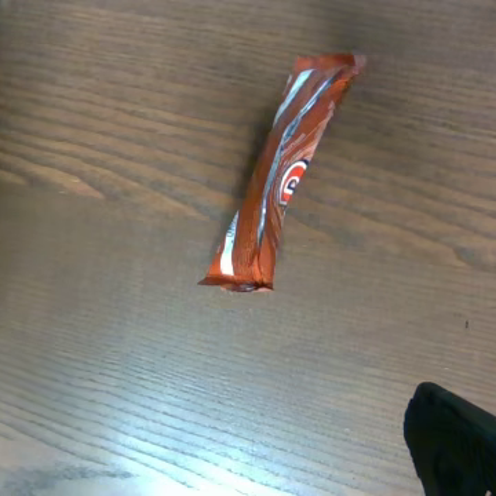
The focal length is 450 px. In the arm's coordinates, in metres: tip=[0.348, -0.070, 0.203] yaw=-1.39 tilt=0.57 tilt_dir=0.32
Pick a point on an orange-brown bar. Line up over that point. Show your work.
Orange-brown bar: at (244, 263)
Spot straight below the gripper: (216, 333)
Gap right in the picture ≈ 0.018 m
Gap up in the picture ≈ 0.044 m
Picture right, in the arm's axes = (cos(yaw), sin(yaw)) = (cos(-1.39), sin(-1.39)) = (0.180, -0.984)
Picture up, in the arm's axes = (-sin(yaw), cos(yaw)) = (0.984, 0.180)
Move = gap right * picture right + gap up * picture up = 0.018 * (0.180, -0.984) + 0.044 * (0.984, 0.180) = (0.047, -0.010) m
Target = tip + move = (0.348, -0.070) + (0.047, -0.010) = (0.395, -0.080) m
Length of the move = sqrt(0.047^2 + (-0.010)^2) = 0.048 m
Lined up already (within 0.02 m)? 0.048 >= 0.02, so no
